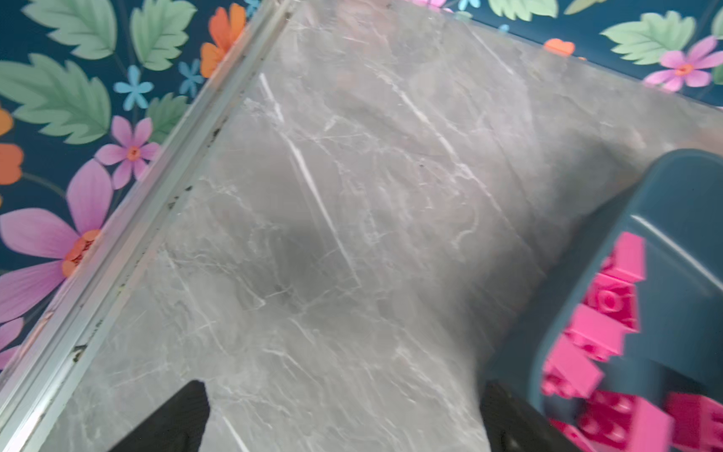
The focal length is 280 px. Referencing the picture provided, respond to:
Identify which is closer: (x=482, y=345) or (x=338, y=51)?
(x=482, y=345)

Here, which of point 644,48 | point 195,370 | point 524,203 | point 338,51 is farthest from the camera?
point 644,48

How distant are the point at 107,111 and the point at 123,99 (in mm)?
16

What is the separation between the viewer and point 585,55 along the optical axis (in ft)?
1.112

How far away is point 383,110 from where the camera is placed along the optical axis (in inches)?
10.61

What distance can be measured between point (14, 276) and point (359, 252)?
0.243 m

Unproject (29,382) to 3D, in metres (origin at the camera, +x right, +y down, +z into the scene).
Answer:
(-0.207, 0.091, 0.164)

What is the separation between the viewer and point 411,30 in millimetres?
322

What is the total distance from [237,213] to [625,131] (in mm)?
383

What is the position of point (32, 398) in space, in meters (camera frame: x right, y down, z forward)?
(-0.200, 0.098, 0.159)

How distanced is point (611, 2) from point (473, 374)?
36.6cm

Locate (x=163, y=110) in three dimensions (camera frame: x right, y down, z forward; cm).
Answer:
(-18.6, -10.1, 26.0)

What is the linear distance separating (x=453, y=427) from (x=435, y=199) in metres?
0.153

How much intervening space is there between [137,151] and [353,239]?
0.686 ft

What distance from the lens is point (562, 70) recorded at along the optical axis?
1.068 feet

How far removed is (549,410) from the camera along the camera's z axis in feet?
0.611

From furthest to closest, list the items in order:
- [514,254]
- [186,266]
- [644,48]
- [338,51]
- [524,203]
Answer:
[644,48], [338,51], [524,203], [514,254], [186,266]

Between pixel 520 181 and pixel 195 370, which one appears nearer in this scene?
pixel 195 370

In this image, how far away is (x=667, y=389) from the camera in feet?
0.665

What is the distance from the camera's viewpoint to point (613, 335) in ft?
0.593

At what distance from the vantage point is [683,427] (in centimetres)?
18.6

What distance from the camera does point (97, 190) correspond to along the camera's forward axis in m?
0.225
